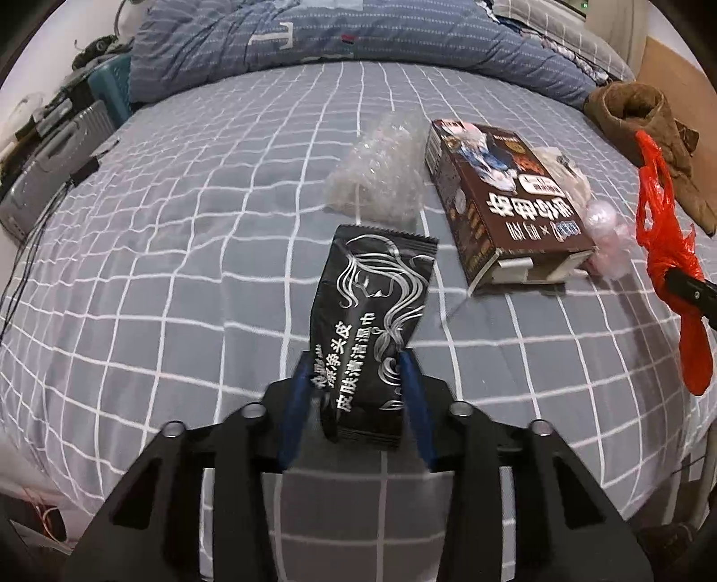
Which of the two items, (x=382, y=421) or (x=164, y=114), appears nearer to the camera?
(x=382, y=421)

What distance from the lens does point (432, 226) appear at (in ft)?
0.632

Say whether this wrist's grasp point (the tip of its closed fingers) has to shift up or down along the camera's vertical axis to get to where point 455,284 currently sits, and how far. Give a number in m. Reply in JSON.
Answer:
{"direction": "up", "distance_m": 0.040}

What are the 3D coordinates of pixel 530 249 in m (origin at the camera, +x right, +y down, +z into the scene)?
(0.100, -0.025, 0.134)

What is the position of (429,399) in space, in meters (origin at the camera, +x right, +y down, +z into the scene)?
(0.023, 0.033, 0.080)

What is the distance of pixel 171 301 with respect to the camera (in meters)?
0.158

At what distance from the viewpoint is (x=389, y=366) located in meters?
0.109

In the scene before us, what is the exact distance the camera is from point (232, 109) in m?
0.372

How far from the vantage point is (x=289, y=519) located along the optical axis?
0.095 metres

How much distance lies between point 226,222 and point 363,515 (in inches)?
8.54

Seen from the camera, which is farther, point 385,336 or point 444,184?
point 444,184

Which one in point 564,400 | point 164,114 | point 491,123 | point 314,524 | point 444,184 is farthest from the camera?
point 164,114

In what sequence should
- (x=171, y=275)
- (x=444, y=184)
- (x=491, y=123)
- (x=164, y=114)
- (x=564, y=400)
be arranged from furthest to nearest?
(x=164, y=114) > (x=491, y=123) > (x=444, y=184) > (x=171, y=275) > (x=564, y=400)

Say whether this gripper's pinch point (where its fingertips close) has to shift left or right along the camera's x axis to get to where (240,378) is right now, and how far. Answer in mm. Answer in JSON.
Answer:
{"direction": "left", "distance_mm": 61}

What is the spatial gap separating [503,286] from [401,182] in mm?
98

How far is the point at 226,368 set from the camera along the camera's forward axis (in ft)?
0.443

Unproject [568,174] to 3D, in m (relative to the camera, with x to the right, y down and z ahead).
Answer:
(0.216, -0.121, 0.198)

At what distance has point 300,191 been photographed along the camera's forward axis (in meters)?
0.215

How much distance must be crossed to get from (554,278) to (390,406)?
145 mm

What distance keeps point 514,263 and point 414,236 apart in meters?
0.061

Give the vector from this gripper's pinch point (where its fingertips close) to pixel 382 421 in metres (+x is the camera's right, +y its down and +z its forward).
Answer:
(0.011, 0.015, -0.031)

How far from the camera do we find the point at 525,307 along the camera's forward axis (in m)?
0.160

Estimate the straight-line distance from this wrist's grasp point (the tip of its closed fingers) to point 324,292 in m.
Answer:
0.038

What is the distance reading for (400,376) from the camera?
0.103 metres

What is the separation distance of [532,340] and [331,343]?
4.98 inches

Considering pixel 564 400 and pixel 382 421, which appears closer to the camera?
pixel 382 421

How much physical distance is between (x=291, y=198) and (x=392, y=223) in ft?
0.283
